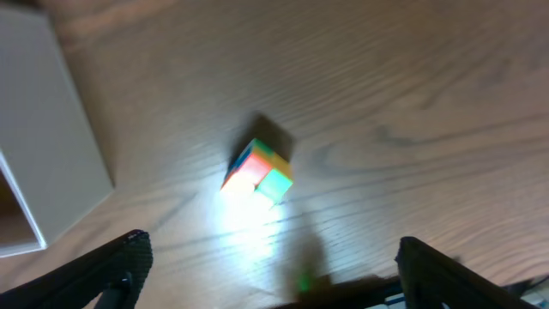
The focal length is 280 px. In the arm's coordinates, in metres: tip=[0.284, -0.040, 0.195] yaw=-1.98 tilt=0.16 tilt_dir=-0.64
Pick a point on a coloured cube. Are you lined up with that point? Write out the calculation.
Coloured cube: at (260, 171)
Spot straight below the gripper: (266, 132)
Offset right in the image ≈ -0.005 m
Offset up in the image ≈ -0.026 m
Image right, in the arm's axes = (cos(yaw), sin(yaw)) = (cos(-1.98), sin(-1.98)) = (-0.398, -0.917)
Image up, in the arm's axes = (-sin(yaw), cos(yaw)) = (0.917, -0.398)
Move = offset right × image right + offset up × image up = -0.005 × (-0.398, -0.917) + (-0.026) × (0.917, -0.398) = (-0.022, 0.015) m
Target = tip + move = (0.284, -0.040) + (-0.022, 0.015) = (0.262, -0.025) m
Length of the move = √((-0.022)² + 0.015²) = 0.027 m
Lined up (within 0.02 m)? 0.027 ≥ 0.02, so no
